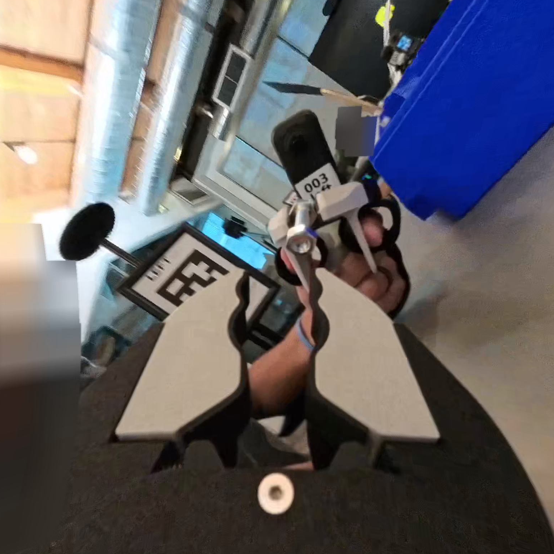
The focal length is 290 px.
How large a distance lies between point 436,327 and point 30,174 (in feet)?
13.15

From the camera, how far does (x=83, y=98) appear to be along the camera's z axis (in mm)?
2642

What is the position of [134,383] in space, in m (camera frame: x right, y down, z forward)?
(-0.036, 0.027, 0.071)

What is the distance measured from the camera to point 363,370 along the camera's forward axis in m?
0.08

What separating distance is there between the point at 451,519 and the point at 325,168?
0.27 m

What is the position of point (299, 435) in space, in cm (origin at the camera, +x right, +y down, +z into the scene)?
(2.8, 20.3, 35.3)

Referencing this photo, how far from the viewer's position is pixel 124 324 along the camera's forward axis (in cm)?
419.6

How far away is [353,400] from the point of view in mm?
67

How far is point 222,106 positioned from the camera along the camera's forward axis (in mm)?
4233

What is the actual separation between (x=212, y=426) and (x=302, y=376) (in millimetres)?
331

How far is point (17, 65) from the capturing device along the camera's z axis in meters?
2.24

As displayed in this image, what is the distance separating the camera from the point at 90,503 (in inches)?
1.93

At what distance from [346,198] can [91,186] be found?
3.54 m

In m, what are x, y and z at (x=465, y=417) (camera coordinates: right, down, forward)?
(0.043, 0.032, 0.063)

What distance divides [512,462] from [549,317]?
119mm

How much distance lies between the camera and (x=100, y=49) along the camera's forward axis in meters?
2.41

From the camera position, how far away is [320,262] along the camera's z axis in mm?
230

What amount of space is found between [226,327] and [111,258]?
12.081 feet
